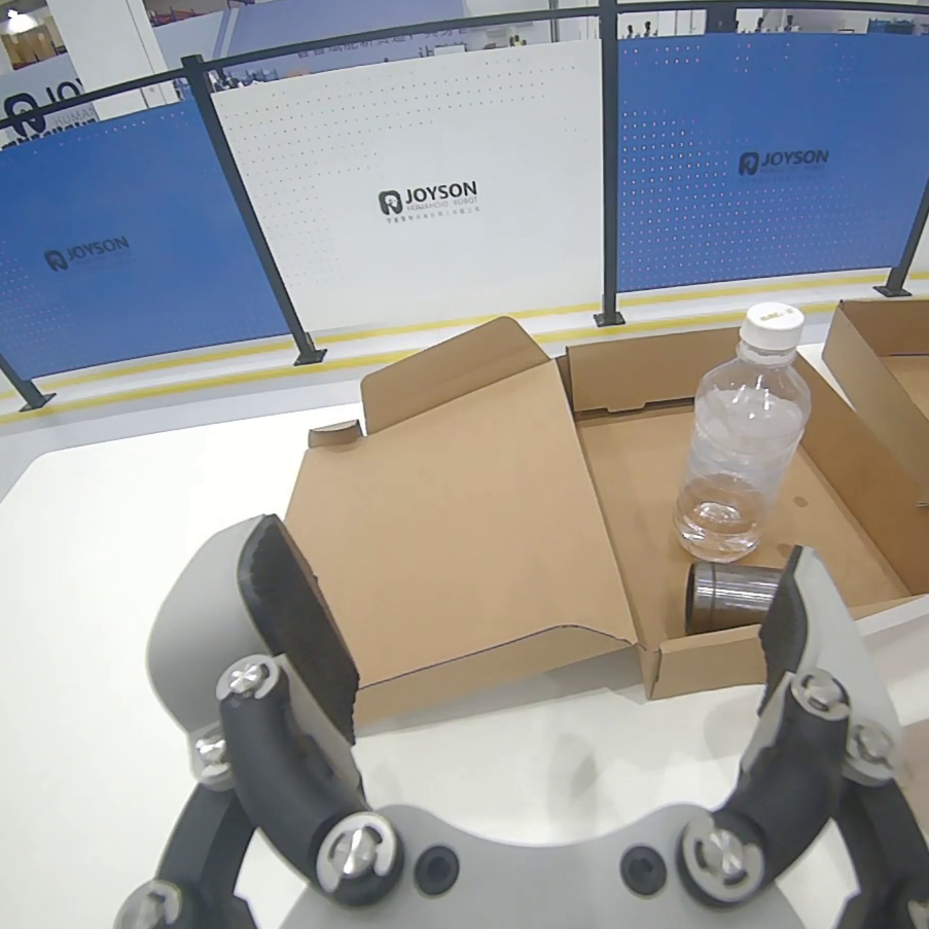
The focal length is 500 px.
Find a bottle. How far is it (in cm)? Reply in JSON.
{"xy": [752, 404], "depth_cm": 27.8}
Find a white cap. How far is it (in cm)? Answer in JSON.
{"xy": [771, 325], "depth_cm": 24.9}
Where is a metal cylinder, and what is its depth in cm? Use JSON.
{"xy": [725, 597], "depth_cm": 29.6}
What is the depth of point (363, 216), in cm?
194.9
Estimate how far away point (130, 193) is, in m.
1.782
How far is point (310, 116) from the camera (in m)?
1.699
